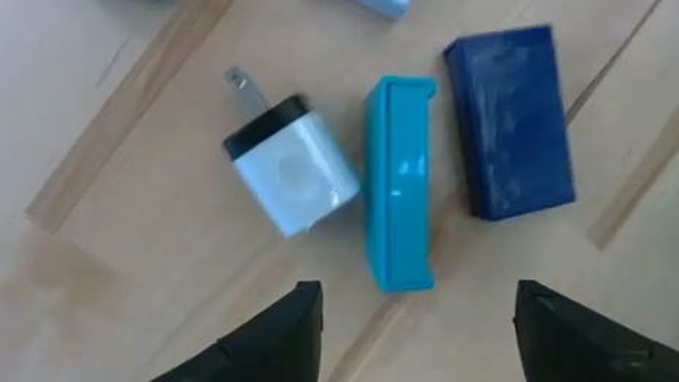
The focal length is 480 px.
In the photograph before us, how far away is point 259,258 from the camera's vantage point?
0.545ft

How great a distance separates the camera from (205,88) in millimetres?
162

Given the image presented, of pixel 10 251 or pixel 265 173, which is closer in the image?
pixel 265 173

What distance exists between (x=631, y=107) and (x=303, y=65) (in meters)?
0.124

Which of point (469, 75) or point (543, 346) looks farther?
point (469, 75)

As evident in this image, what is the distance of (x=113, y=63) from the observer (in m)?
0.159

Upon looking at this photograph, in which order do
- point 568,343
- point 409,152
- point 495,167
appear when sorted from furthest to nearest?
point 495,167 → point 409,152 → point 568,343

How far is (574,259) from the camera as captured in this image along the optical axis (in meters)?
0.175

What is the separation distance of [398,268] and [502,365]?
7.6 centimetres

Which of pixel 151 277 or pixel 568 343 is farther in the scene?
pixel 151 277

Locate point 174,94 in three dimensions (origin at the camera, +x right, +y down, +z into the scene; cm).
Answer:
(-5.3, -3.1, 16.1)

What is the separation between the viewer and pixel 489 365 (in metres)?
0.175

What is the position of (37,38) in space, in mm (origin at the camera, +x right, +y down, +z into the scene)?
(-94, -47, 158)

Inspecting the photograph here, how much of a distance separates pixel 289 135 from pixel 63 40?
8.2 cm

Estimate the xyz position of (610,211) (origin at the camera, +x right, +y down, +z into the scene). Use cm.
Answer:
(10.5, 0.8, 17.5)

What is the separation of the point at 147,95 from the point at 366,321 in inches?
4.20

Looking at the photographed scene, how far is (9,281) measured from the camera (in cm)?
16.1

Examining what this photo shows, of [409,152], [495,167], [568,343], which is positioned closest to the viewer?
[568,343]

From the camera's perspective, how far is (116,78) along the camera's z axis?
0.524 ft

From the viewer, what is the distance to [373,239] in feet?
0.468

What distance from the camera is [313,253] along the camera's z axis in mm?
167

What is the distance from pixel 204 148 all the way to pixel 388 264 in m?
0.074

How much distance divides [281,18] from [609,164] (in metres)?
0.131
